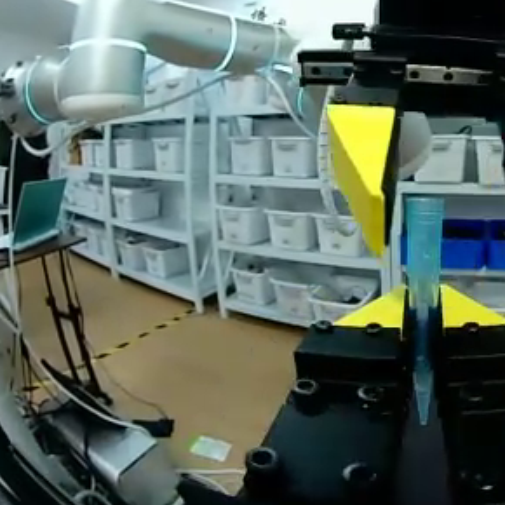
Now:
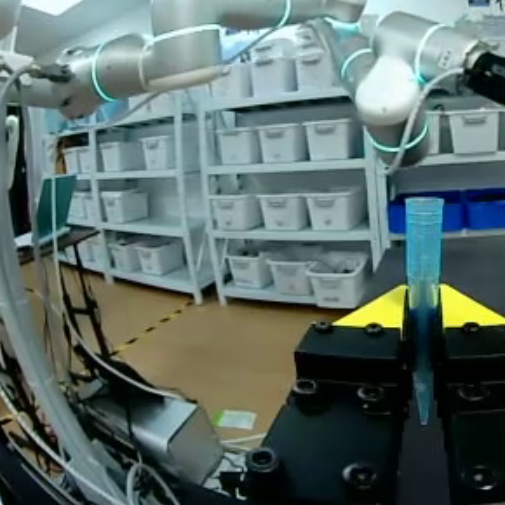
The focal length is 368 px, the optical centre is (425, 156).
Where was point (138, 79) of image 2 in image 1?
[55, 101]
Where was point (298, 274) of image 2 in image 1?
[301, 297]
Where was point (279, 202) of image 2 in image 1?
[287, 220]
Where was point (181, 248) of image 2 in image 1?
[186, 254]
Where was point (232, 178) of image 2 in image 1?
[245, 188]
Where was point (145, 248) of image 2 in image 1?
[151, 249]
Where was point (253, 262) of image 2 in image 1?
[256, 277]
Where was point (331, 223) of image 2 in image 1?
[340, 248]
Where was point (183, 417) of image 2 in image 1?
[140, 451]
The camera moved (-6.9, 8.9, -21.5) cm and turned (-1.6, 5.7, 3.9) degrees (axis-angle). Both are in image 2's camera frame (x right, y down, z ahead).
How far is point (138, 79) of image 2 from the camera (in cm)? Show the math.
In image 1: (55, 101)
Lens distortion: too large to triangulate
Estimated depth ≈ 47.7 cm
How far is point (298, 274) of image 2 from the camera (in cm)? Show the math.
In image 1: (301, 297)
Lens distortion: too large to triangulate
Estimated depth ≈ 204.4 cm
